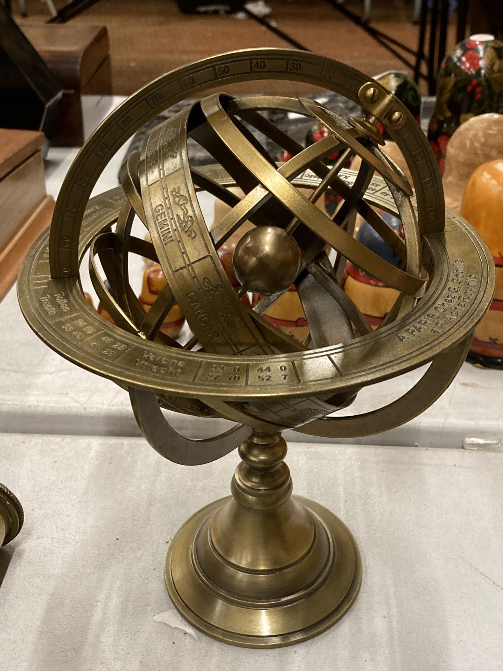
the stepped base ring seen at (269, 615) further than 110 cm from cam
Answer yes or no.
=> no
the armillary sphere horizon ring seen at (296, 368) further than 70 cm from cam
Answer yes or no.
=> no
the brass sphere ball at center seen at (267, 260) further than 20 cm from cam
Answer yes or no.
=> yes
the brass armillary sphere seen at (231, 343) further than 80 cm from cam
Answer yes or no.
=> no
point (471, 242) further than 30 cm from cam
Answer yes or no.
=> yes
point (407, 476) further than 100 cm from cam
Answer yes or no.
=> no
